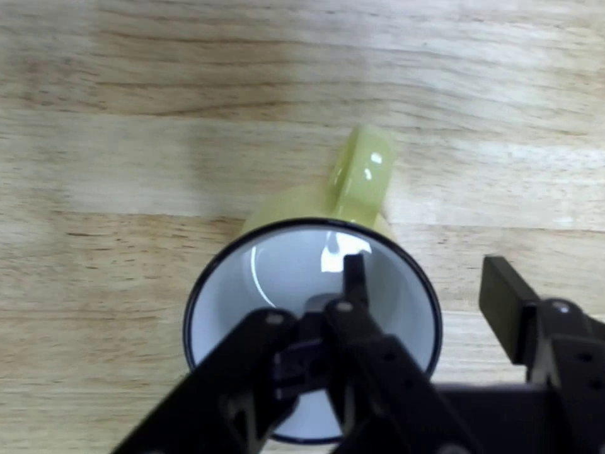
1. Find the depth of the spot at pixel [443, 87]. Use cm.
~22.3 cm
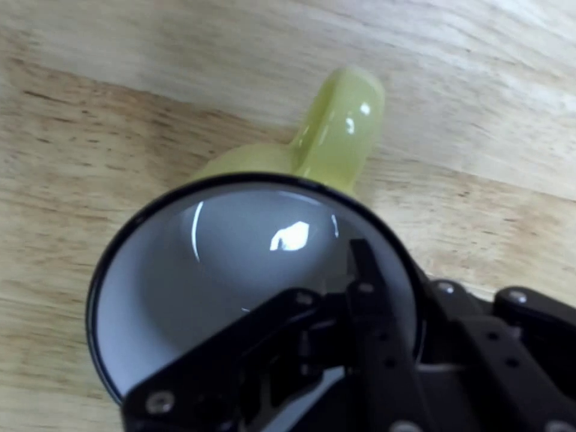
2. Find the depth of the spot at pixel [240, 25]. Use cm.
~18.5 cm
